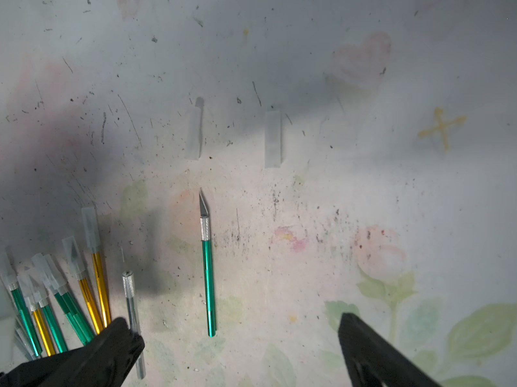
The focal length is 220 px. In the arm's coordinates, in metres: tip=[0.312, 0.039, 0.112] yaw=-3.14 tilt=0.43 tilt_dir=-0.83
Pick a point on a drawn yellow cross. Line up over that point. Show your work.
Drawn yellow cross: pixel (442, 125)
Going straight down, the gripper lands at: (265, 243)
Offset right in the image ≈ 0.117 m
Offset up in the image ≈ 0.090 m
Image right, in the arm's axes = (cos(yaw), sin(yaw)) = (cos(-3.14), sin(-3.14)) = (-1.000, -0.002)
Image up, in the arm's axes = (-sin(yaw), cos(yaw)) = (0.002, -1.000)
Move = offset right × image right + offset up × image up = 0.117 × (-1.000, -0.002) + 0.090 × (0.002, -1.000) = (-0.117, -0.090) m
Target = tip + move = (0.312, 0.039) + (-0.117, -0.090) = (0.195, -0.051) m
Length of the move = √((-0.117)² + (-0.090)²) = 0.148 m
Lined up before the move (within 0.02 m)? 0.148 ≥ 0.02, so no
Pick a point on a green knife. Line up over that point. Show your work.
Green knife: pixel (205, 233)
Going straight down, the gripper lands at: (265, 243)
Offset right in the image ≈ -0.055 m
Offset up in the image ≈ 0.005 m
Image right, in the arm's axes = (cos(yaw), sin(yaw)) = (cos(-3.14), sin(-3.14)) = (-1.000, -0.002)
Image up, in the arm's axes = (-sin(yaw), cos(yaw)) = (0.002, -1.000)
Move = offset right × image right + offset up × image up = -0.055 × (-1.000, -0.002) + 0.005 × (0.002, -1.000) = (0.055, -0.005) m
Target = tip + move = (0.312, 0.039) + (0.055, -0.005) = (0.367, 0.034) m
Length of the move = √(0.055² + (-0.005)²) = 0.055 m
Lined up before the move (within 0.02 m)? 0.055 ≥ 0.02, so no
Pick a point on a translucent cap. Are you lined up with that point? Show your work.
Translucent cap: pixel (89, 215)
Going straight down, the gripper lands at: (265, 243)
Offset right in the image ≈ -0.193 m
Offset up in the image ≈ 0.012 m
Image right, in the arm's axes = (cos(yaw), sin(yaw)) = (cos(-3.14), sin(-3.14)) = (-1.000, -0.002)
Image up, in the arm's axes = (-sin(yaw), cos(yaw)) = (0.002, -1.000)
Move = offset right × image right + offset up × image up = -0.193 × (-1.000, -0.002) + 0.012 × (0.002, -1.000) = (0.193, -0.012) m
Target = tip + move = (0.312, 0.039) + (0.193, -0.012) = (0.505, 0.027) m
Length of the move = √(0.193² + (-0.012)²) = 0.193 m
Lined up (within 0.02 m)? 0.193 ≥ 0.02, so no
